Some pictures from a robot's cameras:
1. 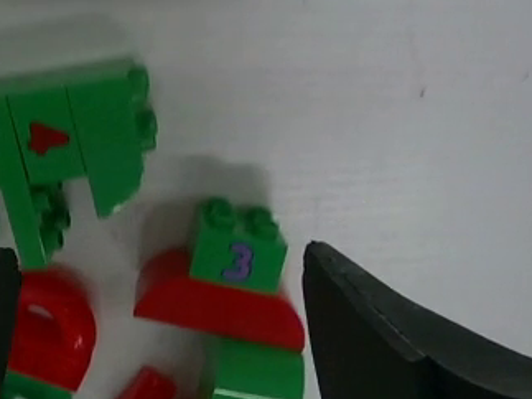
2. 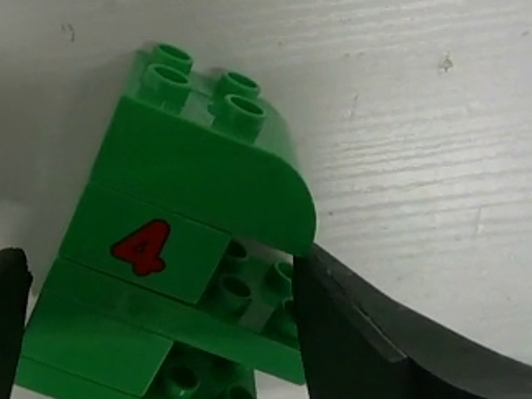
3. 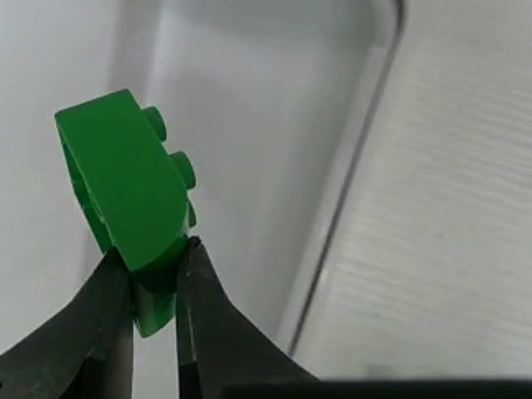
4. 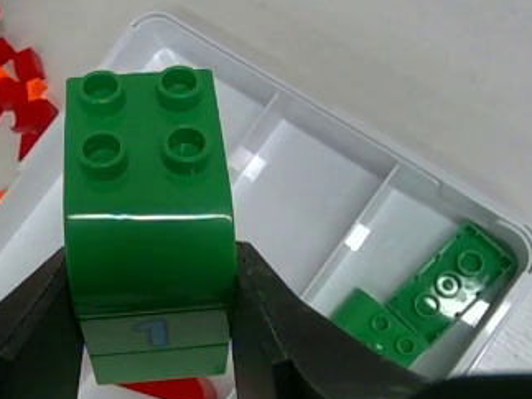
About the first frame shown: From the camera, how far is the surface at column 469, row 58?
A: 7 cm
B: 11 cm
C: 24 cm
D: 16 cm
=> C
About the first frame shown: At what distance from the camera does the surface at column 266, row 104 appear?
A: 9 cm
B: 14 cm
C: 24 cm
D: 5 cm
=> C
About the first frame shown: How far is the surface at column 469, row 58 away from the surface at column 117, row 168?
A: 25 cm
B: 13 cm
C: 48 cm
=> B
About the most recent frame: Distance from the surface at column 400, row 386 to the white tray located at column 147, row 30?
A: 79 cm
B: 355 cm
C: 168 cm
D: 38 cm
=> D
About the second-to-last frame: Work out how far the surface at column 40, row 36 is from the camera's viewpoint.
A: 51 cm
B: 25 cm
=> B
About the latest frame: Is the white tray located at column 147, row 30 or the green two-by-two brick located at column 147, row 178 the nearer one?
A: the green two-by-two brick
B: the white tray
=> A
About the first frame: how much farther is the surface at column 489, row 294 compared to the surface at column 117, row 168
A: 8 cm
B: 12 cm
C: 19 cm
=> A
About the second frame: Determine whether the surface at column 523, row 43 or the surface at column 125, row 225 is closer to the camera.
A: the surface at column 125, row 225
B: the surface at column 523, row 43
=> A
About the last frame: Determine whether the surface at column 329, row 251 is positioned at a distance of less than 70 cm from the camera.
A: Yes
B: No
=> A
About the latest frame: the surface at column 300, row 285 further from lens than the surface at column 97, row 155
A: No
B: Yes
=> B
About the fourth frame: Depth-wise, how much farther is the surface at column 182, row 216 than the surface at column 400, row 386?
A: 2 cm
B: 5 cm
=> B
